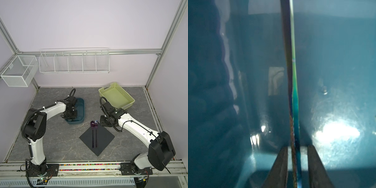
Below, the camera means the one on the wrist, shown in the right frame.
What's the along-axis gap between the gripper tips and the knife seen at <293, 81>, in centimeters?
Around 1.2 cm forward.
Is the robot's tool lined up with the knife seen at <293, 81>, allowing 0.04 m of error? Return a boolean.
false
